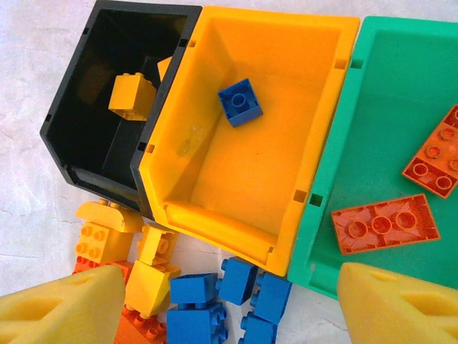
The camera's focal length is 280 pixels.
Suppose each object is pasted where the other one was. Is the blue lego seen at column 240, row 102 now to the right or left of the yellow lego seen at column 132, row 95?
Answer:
left
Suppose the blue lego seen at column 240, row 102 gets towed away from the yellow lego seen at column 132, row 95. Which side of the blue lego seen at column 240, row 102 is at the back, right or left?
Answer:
left
